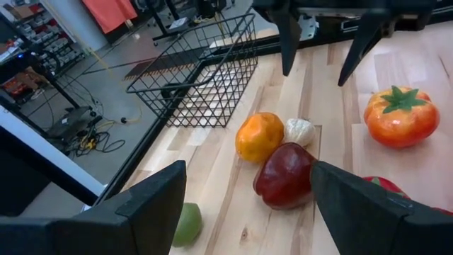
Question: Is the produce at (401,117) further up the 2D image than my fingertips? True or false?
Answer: True

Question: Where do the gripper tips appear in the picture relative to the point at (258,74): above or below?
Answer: Below

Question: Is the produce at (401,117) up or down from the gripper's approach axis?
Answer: Down

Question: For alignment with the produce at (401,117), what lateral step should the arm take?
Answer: Right: 19.6 cm

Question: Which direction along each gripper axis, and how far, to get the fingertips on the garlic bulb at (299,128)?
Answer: Right: 9.5 cm, down: 5.9 cm, forward: 22.5 cm

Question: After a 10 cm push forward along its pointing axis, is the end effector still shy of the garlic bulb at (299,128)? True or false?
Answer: True

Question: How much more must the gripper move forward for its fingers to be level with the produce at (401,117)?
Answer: 16.4 cm

